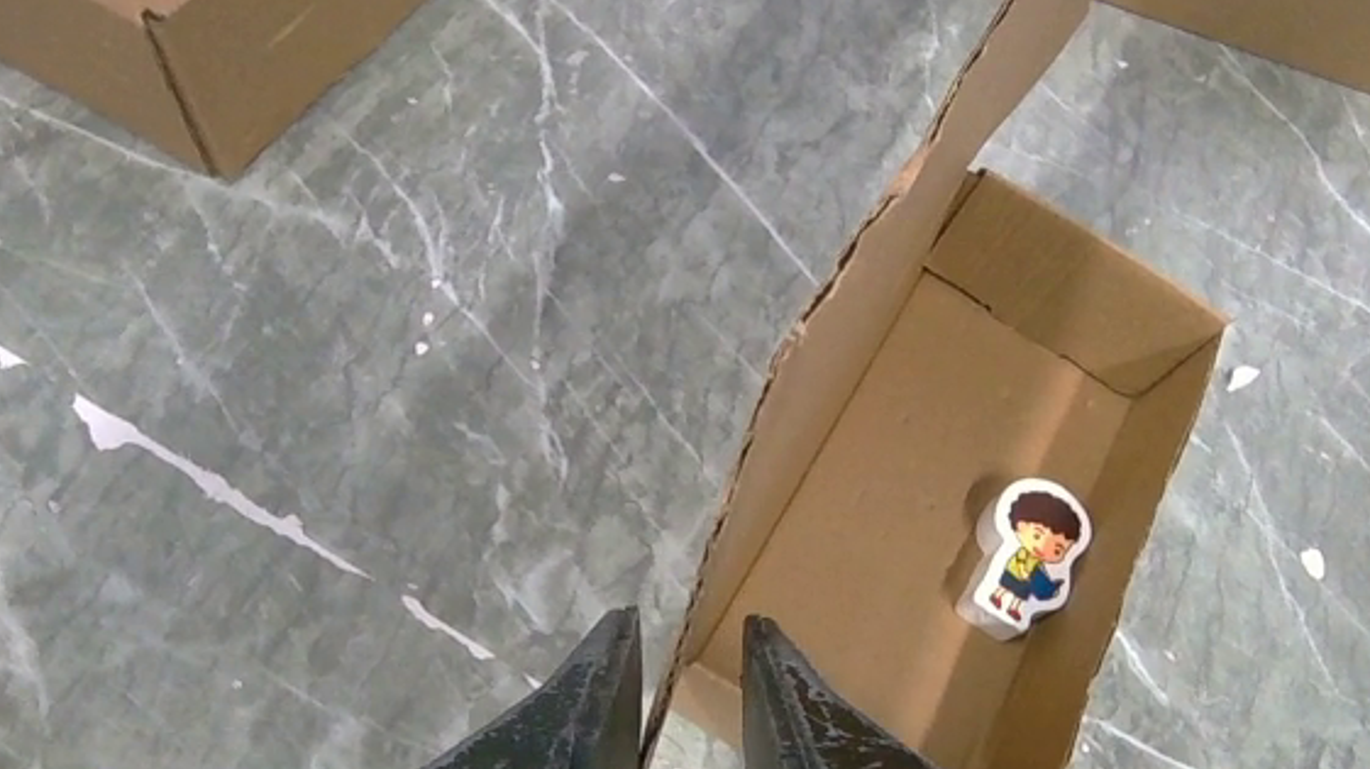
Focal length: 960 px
A hand reaching in from which edge of the photo is more likely to knock the small cartoon sticker @ (1036, 530), right or left?
right
Would the test x < width / 2 evaluate to true for the paper box @ (982, 347)?
no
Which vertical edge of the picture, right or left, is nearest to the small cartoon sticker @ (1036, 530)?
right
